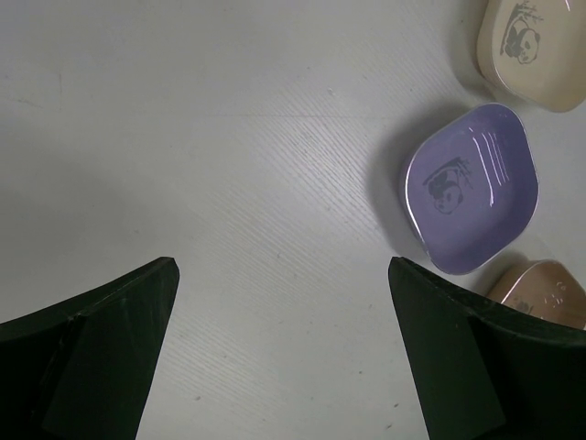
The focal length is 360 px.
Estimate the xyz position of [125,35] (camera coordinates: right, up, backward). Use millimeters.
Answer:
(-117, 131, -245)

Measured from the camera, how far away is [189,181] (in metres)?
0.277

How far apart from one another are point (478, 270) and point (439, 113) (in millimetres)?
180

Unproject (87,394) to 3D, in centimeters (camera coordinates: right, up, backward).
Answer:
(-5.1, -4.1, -8.7)

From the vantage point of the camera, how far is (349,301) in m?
0.348

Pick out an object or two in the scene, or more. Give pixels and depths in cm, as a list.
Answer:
- cream plate (536, 47): 35.9 cm
- tan-pink plate (545, 293): 43.1 cm
- lavender plate (472, 188): 36.7 cm

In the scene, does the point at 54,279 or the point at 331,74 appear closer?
the point at 54,279

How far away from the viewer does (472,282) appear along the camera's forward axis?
0.396 metres

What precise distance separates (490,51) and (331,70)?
0.145 m

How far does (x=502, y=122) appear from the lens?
333 mm

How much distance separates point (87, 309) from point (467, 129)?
0.351 m

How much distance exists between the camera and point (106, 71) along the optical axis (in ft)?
0.803

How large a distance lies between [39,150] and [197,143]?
0.344 feet

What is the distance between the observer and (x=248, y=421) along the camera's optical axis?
13.31 inches

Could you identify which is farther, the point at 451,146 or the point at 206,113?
the point at 451,146

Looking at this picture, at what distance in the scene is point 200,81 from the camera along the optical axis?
26.6 cm

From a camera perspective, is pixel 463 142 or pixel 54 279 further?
pixel 463 142

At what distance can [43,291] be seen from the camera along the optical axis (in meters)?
0.259
